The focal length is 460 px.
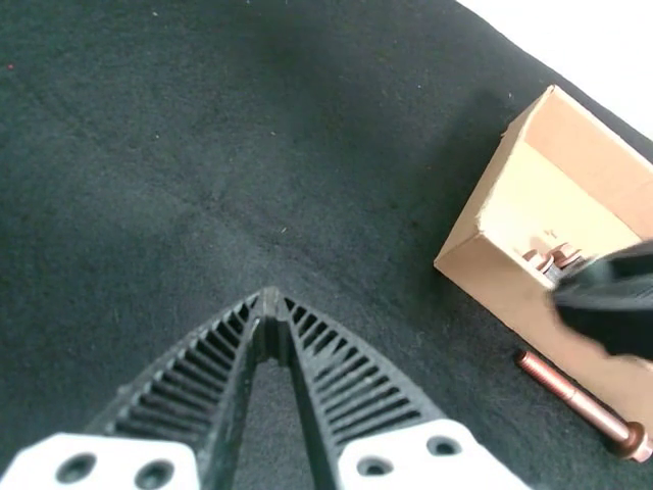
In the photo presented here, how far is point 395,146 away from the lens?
12.71 inches

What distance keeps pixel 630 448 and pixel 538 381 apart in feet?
0.199

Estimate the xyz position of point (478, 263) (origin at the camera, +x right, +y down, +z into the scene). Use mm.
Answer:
(86, 12, 263)

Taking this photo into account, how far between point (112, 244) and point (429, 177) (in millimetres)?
203

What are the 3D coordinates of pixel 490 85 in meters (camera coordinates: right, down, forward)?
(0.144, -0.139, 0.406)

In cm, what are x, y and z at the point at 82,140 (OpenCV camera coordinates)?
(-12.9, -5.4, 24.4)

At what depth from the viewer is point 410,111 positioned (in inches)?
13.85

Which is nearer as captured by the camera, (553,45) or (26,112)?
(26,112)

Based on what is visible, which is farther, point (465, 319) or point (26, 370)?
point (465, 319)

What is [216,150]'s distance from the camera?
26.7 cm

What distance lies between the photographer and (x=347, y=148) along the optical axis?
304 millimetres

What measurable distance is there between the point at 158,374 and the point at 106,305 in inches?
4.82

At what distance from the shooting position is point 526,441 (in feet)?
0.793

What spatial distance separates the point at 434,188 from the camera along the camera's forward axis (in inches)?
12.31

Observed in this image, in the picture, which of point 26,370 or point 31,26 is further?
point 31,26

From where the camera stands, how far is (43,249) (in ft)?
0.675

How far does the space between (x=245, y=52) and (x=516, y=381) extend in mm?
277

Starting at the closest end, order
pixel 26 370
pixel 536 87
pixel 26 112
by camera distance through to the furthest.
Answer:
pixel 26 370 → pixel 26 112 → pixel 536 87

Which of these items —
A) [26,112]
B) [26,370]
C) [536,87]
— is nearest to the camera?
[26,370]

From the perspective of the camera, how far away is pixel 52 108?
25.2 cm

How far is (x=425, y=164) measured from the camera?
323 millimetres

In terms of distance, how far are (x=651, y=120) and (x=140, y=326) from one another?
1.621 ft

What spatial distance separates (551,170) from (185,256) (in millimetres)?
300
